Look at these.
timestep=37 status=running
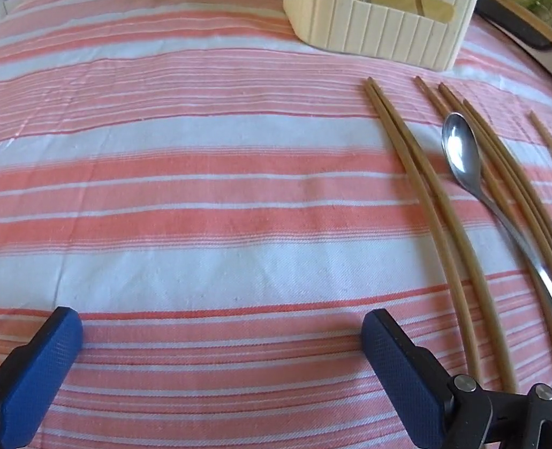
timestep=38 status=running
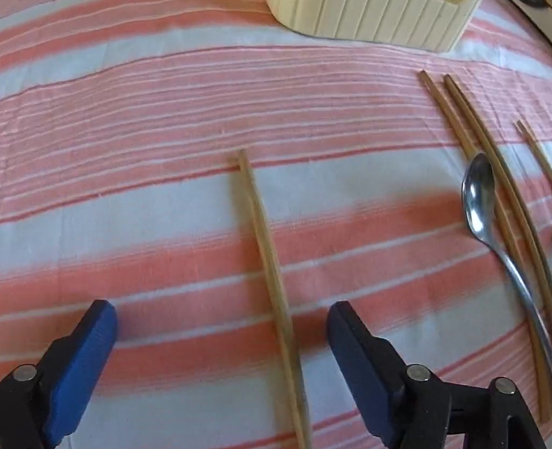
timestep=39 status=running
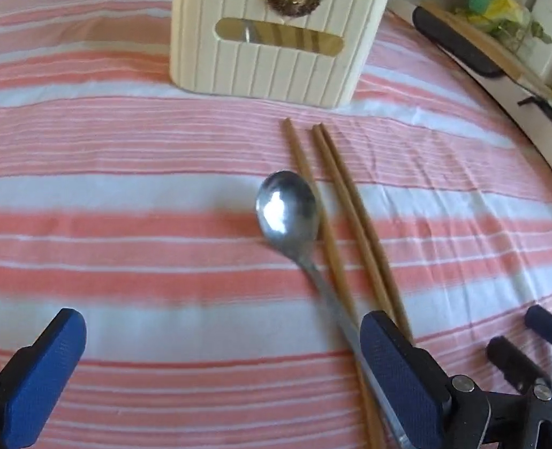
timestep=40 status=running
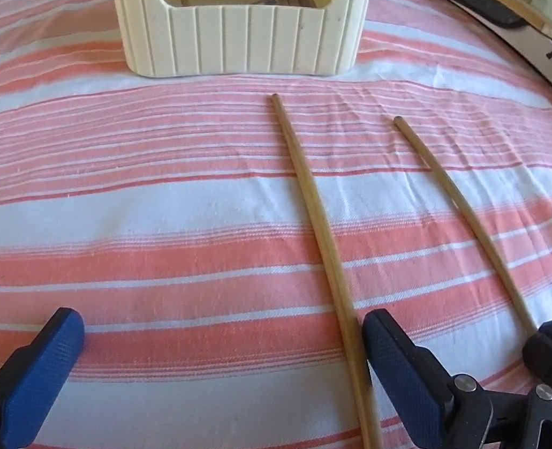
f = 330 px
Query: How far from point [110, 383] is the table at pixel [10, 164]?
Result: 130 mm
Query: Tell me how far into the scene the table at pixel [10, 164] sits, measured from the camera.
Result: 133 mm
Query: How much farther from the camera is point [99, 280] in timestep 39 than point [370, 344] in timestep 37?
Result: 31 mm
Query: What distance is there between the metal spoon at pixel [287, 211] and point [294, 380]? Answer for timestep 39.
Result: 81 mm
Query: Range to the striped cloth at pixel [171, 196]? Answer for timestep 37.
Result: 136 mm
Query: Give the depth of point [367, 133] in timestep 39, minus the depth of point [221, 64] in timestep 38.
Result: 97 mm
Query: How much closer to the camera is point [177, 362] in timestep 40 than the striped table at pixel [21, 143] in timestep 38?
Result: 26 mm
